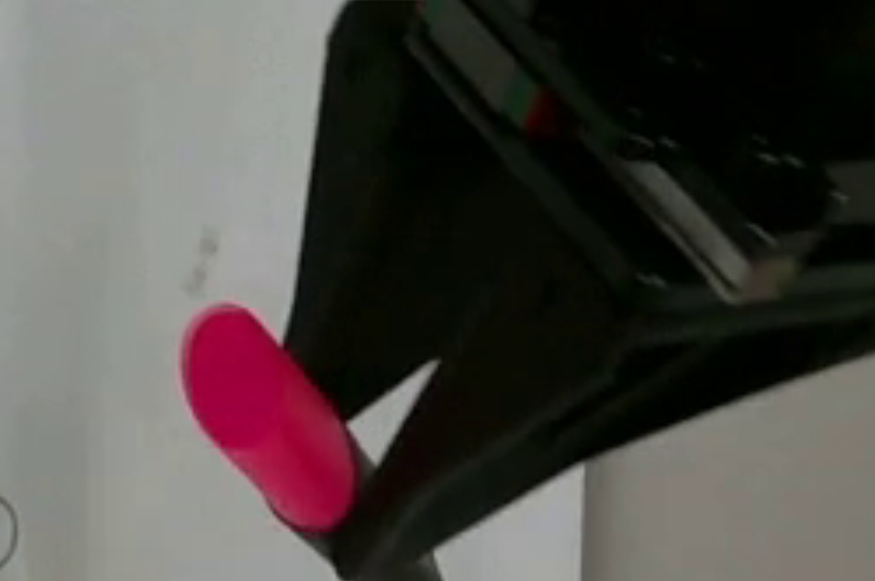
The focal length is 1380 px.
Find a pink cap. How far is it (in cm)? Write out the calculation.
Position in the image: (253, 397)
Opposite edges: (191, 326), (345, 512)
Apparent size = √((345 − 191)² + (512 − 326)²) = 241 px
Real size ≈ 4.0 cm
Depth = focal length × real size / apparent size = 1380 × 4.0 / 241 = 22.9 cm
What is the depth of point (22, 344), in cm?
40.9
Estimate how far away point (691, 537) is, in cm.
71.4
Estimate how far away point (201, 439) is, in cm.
47.5
